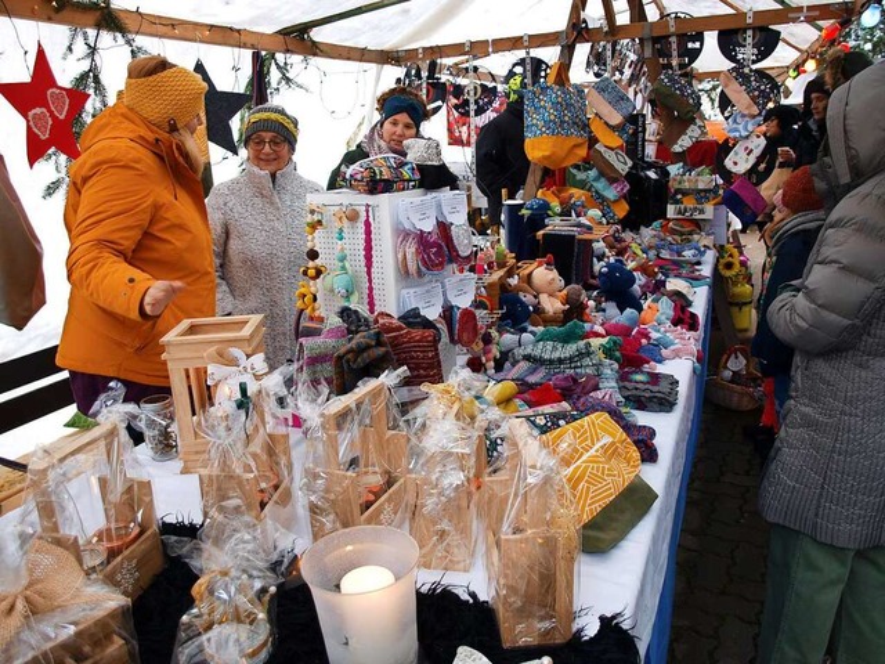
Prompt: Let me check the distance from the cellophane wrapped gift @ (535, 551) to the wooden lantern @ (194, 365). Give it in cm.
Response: 66.3 cm.

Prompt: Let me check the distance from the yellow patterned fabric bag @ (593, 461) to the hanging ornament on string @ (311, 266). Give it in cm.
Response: 74.0 cm.

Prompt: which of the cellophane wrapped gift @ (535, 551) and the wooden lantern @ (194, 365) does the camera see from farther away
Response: The wooden lantern.

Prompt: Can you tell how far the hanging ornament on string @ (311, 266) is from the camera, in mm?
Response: 1794 mm.

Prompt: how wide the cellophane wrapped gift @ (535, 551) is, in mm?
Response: 117 mm.

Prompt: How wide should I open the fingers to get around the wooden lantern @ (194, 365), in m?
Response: 0.167 m.

